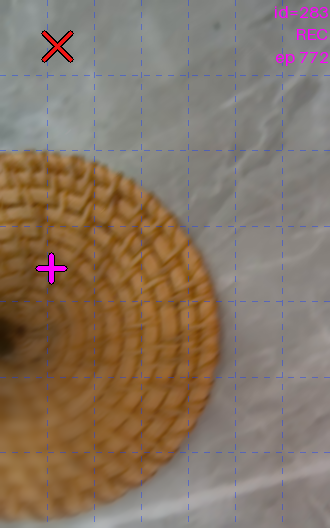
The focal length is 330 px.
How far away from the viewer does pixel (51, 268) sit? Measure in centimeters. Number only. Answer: 10.0
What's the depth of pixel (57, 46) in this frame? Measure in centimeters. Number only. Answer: 12.1
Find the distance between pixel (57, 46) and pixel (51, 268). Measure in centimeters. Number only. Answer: 6.9
